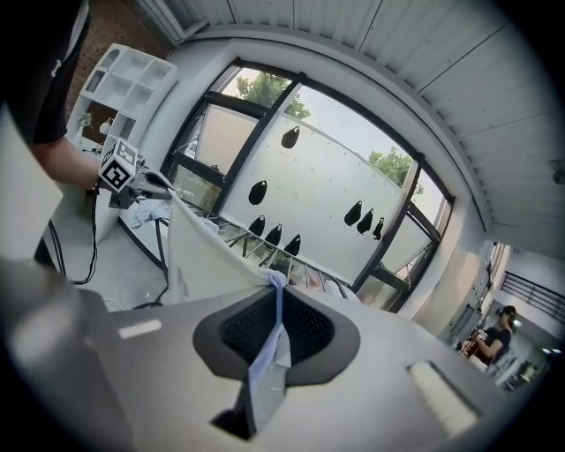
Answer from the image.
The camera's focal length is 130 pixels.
The distance from the camera to pixel [311, 99] comes out to 3.7 feet.
The distance from the camera to pixel [390, 161] comes out to 3.8 feet.
The distance of pixel [368, 207] from pixel [349, 184] is about 1.0 feet.
From the look of it, pixel [208, 125] is 4.1 feet from the camera.
distance from pixel [261, 217] to pixel [390, 161] is roughly 5.0 feet
Pixel [344, 233] has a depth from the camera of 4.2 feet.
